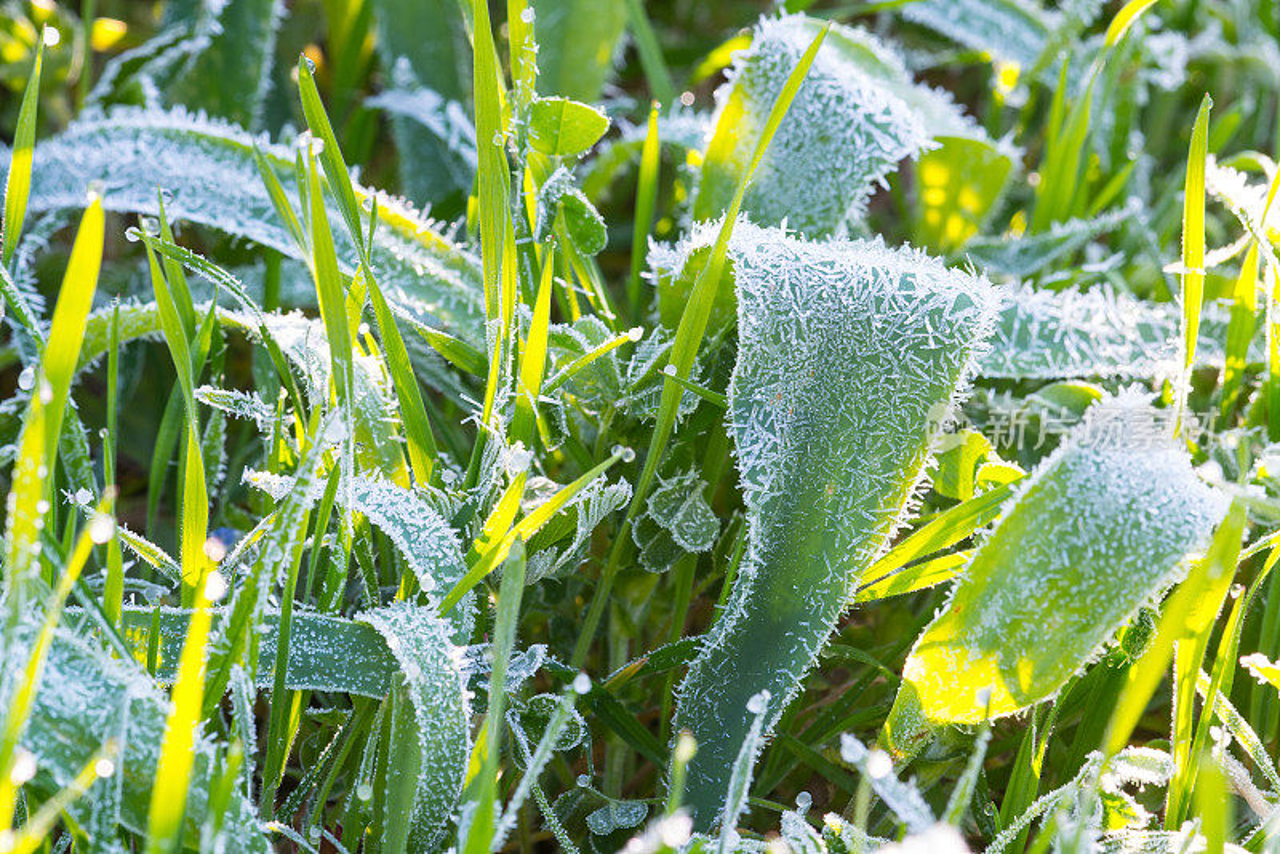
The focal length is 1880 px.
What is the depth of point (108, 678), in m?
0.247
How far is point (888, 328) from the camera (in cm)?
27.9
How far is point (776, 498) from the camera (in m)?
0.283
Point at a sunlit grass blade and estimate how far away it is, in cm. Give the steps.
Position in the image: (693, 341)
Opposite edges: (573, 662), (823, 29)
Span in pixels = √((823 − 573)² + (662 − 29)²) = 681 px
Real span ≈ 10.5 cm
Depth = focal length × real span / span in pixels = 1880 × 10.5 / 681 = 29.0 cm
